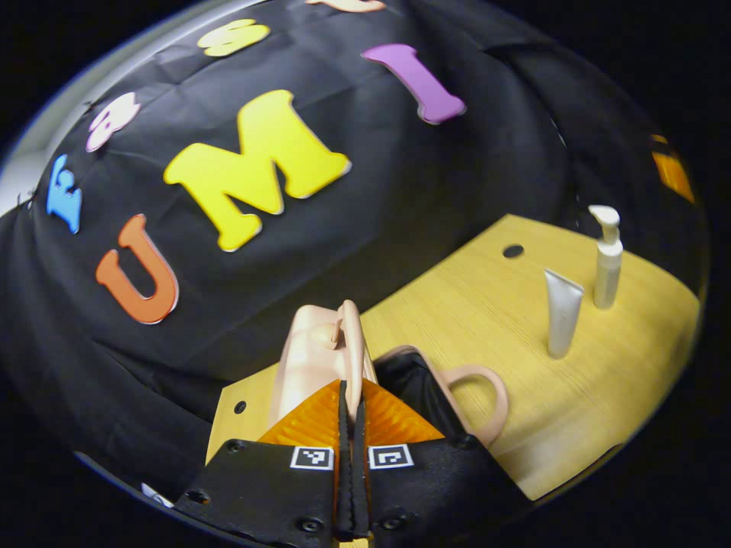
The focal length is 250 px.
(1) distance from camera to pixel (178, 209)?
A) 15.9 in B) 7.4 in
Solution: A
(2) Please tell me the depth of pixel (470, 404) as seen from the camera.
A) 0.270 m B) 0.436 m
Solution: A
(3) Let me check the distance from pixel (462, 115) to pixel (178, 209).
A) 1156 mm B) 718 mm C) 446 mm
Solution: B
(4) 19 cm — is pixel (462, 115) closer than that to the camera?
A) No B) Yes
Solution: A
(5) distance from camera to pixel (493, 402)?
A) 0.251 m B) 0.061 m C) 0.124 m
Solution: A
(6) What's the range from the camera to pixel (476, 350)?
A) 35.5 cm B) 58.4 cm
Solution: A
